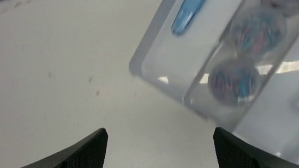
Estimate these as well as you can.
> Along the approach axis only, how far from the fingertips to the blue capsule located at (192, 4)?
213 mm in the pointing direction.
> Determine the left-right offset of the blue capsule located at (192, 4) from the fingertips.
About 43 mm to the right, I think.
